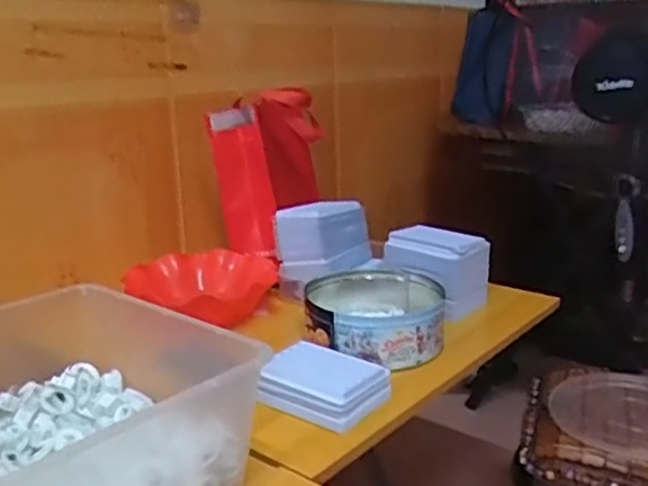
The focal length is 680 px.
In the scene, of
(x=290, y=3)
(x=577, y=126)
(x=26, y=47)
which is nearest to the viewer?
(x=26, y=47)

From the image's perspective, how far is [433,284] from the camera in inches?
37.25

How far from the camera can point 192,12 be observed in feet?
3.287

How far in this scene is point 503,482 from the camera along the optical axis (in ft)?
4.750

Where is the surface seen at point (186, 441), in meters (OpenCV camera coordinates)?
(-0.118, 0.170, 0.583)

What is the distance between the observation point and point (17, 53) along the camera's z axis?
85.3cm

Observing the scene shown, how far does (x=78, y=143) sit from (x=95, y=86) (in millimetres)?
88

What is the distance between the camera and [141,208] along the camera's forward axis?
3.578 feet

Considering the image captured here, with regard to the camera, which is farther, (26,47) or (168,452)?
(26,47)

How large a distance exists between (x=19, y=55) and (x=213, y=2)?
1.352 feet

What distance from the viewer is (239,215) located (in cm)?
108.0

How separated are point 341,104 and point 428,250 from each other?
1.424 feet

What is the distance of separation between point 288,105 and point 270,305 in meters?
0.307

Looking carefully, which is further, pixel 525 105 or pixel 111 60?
pixel 525 105

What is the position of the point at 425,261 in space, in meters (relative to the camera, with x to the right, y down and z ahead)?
(0.142, 0.026, 0.953)

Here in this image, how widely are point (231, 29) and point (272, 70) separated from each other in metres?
0.103

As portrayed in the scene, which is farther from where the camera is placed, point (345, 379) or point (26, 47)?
point (26, 47)

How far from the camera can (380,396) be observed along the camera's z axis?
730mm

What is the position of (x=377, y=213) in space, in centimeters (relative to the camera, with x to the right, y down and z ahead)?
(12.8, -7.1, 162.9)

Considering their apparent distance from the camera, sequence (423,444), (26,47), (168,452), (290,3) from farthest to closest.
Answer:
(423,444) > (290,3) > (26,47) > (168,452)

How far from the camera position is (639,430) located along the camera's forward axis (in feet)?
3.057

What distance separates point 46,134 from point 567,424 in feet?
2.702

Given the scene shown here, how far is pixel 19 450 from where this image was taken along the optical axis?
1.958 feet
